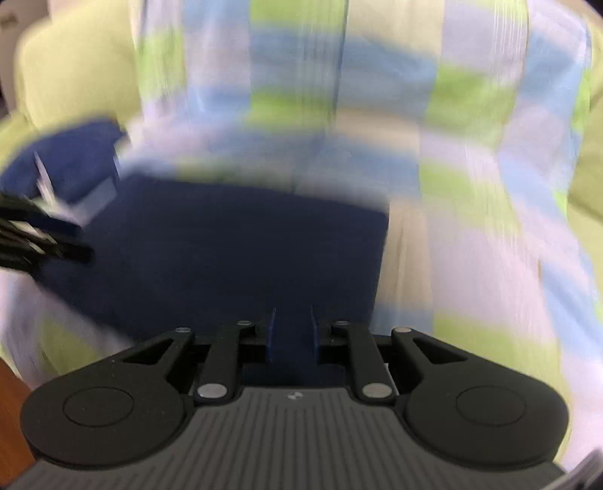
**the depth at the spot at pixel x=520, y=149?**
About 40.1 centimetres.

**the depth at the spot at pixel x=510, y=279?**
About 20.8 centimetres.

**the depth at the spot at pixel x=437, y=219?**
About 25.5 centimetres.

